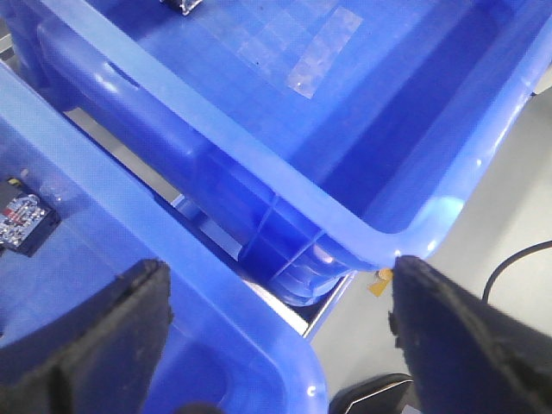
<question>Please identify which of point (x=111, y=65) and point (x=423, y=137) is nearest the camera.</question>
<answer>point (x=111, y=65)</answer>
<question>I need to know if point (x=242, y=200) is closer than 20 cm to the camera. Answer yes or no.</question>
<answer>no</answer>
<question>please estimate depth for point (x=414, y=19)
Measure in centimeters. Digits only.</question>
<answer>48</answer>
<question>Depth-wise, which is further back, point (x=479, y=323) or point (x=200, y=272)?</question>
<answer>point (x=200, y=272)</answer>
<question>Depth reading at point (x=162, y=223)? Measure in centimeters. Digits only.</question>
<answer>17</answer>
